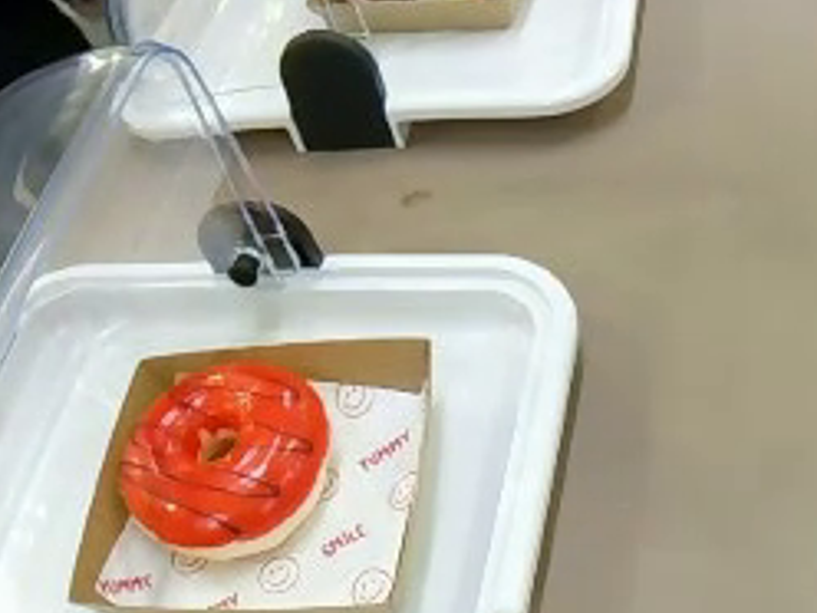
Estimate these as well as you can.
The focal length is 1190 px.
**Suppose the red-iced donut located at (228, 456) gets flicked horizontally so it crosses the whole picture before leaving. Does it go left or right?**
right

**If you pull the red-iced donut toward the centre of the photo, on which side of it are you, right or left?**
right

